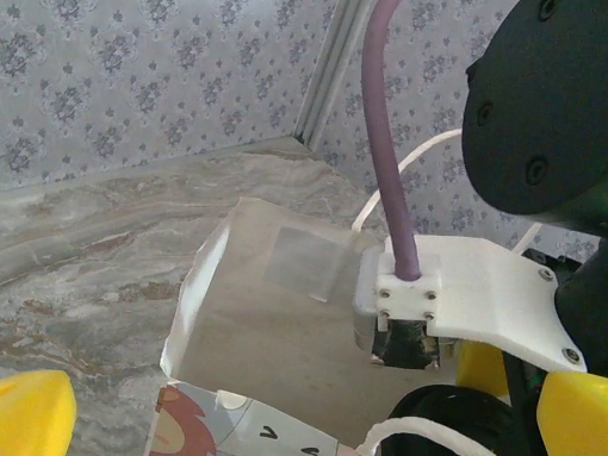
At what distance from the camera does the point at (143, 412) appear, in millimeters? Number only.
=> 413
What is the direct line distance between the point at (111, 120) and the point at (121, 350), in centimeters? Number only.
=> 34.0
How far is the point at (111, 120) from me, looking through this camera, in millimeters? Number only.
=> 642
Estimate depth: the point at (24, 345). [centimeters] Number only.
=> 42.5
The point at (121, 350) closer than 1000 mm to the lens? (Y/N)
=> Y
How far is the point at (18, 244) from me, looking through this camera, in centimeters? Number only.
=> 51.1
